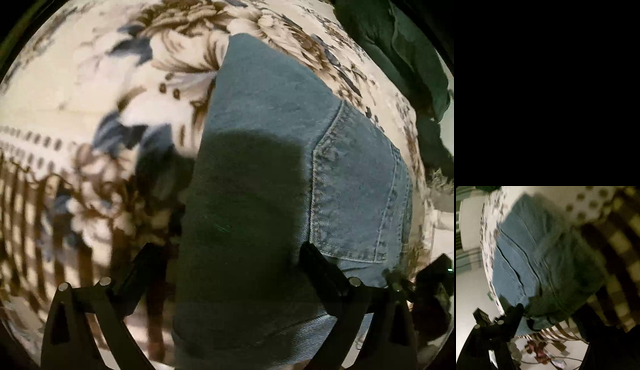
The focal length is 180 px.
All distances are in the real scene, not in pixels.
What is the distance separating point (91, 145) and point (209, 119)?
0.296 feet

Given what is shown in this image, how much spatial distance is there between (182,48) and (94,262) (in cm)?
19.0

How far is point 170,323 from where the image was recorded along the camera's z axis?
0.093 m

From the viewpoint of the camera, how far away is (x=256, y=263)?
0.338 ft

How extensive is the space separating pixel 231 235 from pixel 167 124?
0.085 m

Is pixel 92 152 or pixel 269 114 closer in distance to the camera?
pixel 92 152

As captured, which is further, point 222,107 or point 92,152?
point 222,107

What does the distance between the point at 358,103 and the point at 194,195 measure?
25.8 centimetres

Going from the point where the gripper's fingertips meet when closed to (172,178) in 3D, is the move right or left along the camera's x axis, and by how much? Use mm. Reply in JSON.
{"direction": "left", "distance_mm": 35}

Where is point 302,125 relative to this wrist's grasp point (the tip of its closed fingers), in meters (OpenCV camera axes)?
(0.064, -0.094, 0.002)

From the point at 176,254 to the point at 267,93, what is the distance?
0.143 m

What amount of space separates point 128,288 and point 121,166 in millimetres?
74

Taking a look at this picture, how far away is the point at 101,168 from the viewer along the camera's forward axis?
0.092 meters

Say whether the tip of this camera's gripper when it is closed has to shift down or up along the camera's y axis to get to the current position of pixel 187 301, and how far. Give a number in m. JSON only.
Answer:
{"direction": "down", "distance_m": 0.034}

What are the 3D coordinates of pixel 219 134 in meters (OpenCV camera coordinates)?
(-0.007, -0.042, 0.116)

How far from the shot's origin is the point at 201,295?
94 millimetres

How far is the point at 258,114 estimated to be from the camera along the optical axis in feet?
0.404

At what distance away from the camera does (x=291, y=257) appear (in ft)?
0.359

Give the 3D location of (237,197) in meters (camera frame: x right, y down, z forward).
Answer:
(0.005, 0.003, 0.109)

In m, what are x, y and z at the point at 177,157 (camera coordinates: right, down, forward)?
(-0.034, -0.023, 0.106)

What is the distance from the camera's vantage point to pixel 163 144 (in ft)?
0.343

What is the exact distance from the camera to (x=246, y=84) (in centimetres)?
12.5

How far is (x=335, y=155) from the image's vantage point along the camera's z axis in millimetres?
136

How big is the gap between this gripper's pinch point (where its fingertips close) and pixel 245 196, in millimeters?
40
